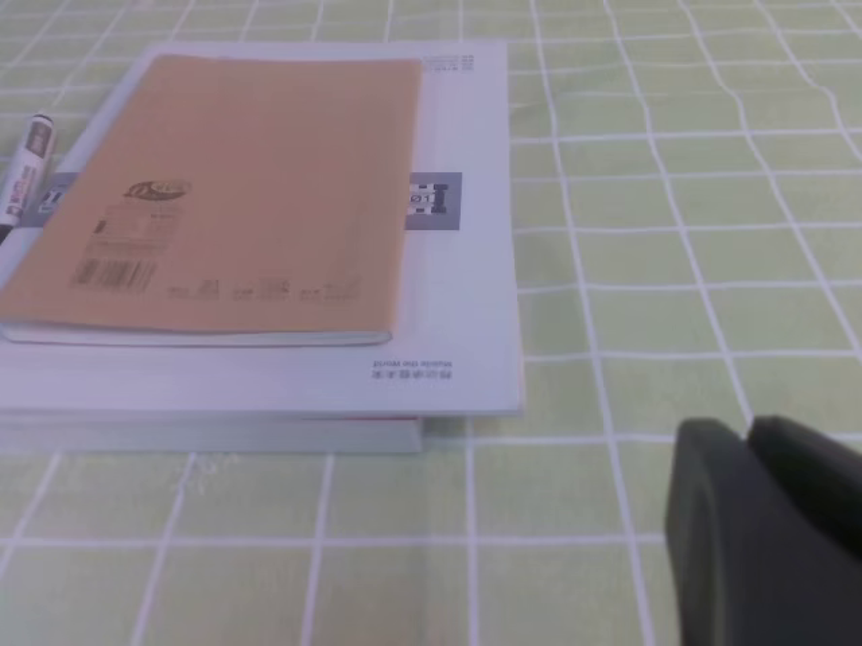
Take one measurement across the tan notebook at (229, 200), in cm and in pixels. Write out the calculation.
Real size ~ 13.9 cm
Edge pixels: (65, 198), (405, 204)
Apparent size = sqrt((405 - 65)**2 + (204 - 198)**2) = 340 px
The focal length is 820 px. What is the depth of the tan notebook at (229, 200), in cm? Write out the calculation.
Depth = focal length * real size / apparent size = 820 * 13.9 / 340 = 33.5 cm
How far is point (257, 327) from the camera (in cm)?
28.1
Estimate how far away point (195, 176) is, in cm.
35.1
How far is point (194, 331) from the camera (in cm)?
28.1
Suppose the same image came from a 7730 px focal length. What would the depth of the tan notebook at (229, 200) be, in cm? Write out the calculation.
Depth = focal length * real size / apparent size = 7730 * 13.9 / 340 = 316.0 cm
